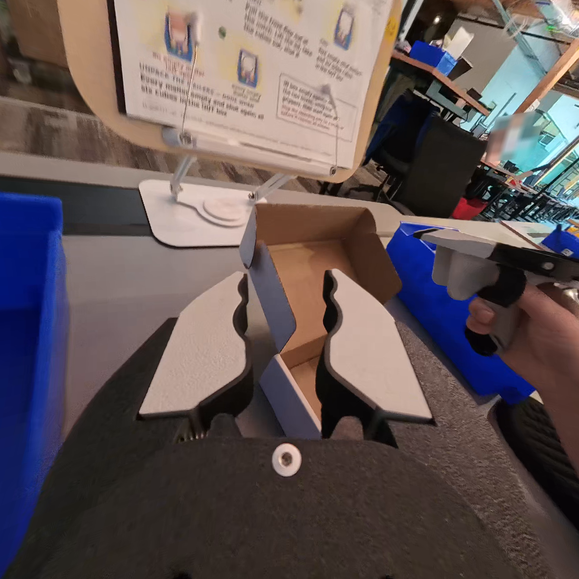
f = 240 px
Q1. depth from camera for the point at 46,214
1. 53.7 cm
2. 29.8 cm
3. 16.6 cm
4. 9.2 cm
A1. 3.

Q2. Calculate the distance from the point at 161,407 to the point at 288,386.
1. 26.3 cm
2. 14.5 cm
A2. 2.

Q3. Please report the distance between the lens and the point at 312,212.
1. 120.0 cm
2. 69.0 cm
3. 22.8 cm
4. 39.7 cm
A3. 3.

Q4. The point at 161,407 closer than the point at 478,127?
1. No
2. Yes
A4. 2.

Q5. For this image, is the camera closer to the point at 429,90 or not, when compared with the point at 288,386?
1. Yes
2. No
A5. 2.

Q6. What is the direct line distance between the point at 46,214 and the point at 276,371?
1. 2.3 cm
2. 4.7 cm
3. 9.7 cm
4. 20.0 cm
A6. 4.

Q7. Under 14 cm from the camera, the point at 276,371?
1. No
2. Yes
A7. 1.

